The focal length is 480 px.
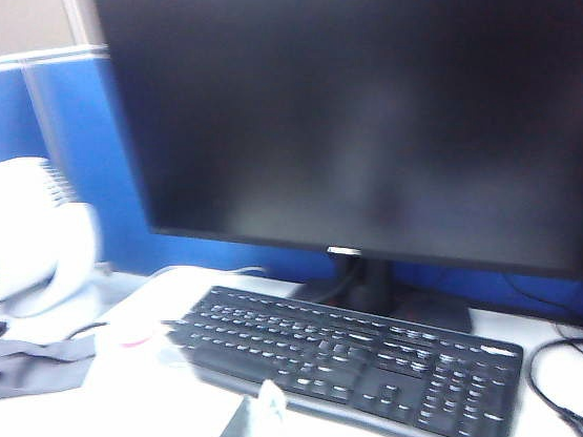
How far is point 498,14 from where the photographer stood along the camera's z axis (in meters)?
0.385

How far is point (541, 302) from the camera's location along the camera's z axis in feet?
2.061

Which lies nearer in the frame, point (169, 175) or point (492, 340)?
point (492, 340)

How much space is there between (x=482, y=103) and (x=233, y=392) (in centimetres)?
41.8

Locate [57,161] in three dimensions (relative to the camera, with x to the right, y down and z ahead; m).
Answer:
(-0.470, -0.115, 0.973)

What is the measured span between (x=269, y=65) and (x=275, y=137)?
0.255ft

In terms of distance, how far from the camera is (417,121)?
1.489 ft

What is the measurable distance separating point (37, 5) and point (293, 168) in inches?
61.29

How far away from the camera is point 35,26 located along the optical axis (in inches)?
66.36

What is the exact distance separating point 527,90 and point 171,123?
1.321 ft

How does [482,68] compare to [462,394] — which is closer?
[482,68]

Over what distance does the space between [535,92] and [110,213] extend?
31.58 inches

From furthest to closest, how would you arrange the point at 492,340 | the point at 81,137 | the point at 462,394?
the point at 81,137 > the point at 492,340 > the point at 462,394

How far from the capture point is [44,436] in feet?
1.791

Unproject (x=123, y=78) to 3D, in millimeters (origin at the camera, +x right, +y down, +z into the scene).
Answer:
(-210, -176, 605)

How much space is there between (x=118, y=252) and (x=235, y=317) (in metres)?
0.449

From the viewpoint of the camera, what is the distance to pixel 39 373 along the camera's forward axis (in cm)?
63.1

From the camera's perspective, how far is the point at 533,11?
14.72 inches

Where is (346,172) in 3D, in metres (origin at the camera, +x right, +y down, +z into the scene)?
(0.059, -0.050, 0.515)

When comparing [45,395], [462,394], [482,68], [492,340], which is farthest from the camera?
[45,395]

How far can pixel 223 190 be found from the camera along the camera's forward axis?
2.003 feet

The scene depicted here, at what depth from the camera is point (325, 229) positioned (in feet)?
1.847
